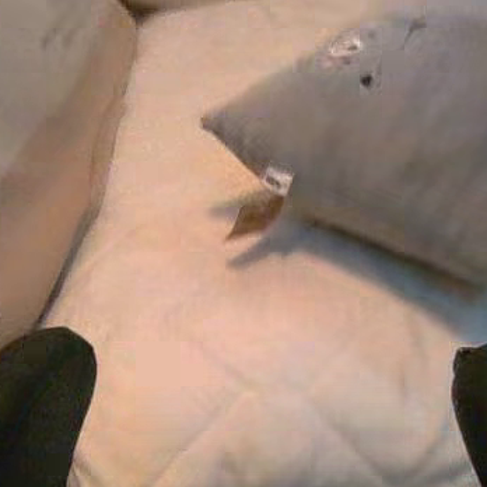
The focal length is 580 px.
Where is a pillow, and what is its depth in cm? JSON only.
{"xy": [441, 137], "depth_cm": 33.4}
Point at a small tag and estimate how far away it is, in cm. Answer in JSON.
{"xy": [258, 214], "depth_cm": 44.9}
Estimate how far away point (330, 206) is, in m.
0.392
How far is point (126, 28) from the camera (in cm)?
93.5
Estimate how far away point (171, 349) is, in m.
0.401
